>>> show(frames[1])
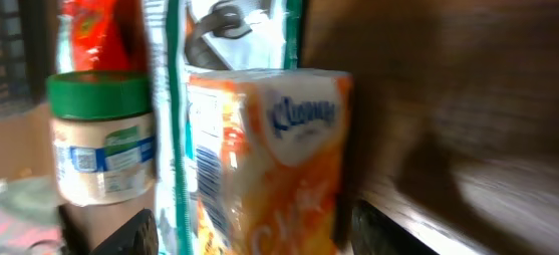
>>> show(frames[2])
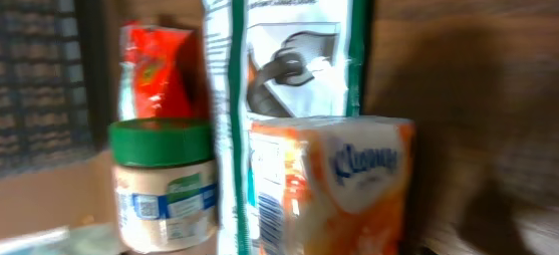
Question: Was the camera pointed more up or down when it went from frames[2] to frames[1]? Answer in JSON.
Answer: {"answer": "down"}

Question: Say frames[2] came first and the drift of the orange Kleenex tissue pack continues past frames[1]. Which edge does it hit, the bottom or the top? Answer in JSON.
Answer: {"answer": "the top"}

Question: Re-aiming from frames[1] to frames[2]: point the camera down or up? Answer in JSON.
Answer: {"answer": "up"}

